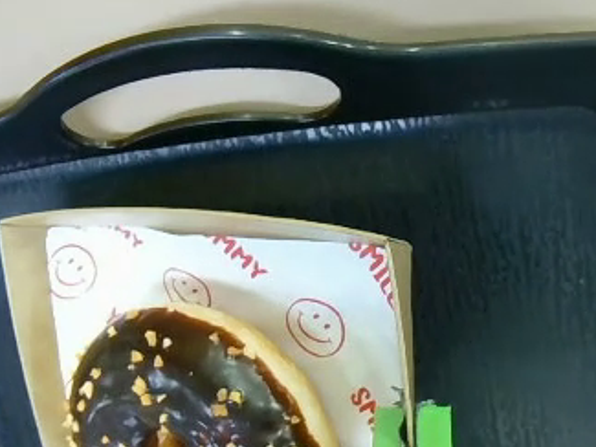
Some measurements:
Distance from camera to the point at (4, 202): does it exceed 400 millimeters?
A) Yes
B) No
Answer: B
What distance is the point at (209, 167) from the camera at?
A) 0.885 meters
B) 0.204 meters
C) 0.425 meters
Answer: B
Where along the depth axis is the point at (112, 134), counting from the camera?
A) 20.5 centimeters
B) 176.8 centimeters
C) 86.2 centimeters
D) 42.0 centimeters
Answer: A
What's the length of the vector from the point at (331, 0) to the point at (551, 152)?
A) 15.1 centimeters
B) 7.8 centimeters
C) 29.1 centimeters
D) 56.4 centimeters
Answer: B
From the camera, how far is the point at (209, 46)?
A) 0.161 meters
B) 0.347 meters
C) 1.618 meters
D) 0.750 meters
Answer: A
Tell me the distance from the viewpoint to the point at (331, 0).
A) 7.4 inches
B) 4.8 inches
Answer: A
